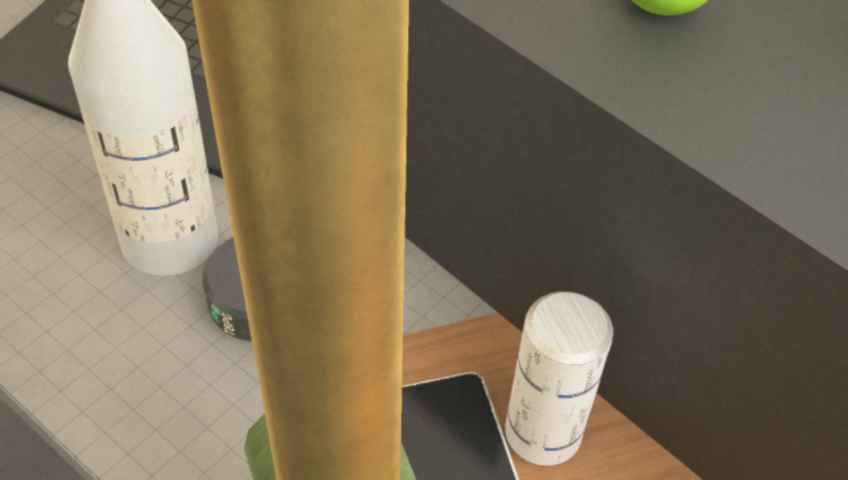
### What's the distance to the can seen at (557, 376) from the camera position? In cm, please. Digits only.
63.8

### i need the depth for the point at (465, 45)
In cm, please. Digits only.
65.8

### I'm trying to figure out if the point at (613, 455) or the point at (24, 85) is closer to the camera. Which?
point at (613, 455)

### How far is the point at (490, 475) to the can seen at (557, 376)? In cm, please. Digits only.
11.2

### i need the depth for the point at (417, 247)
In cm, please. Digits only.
84.7

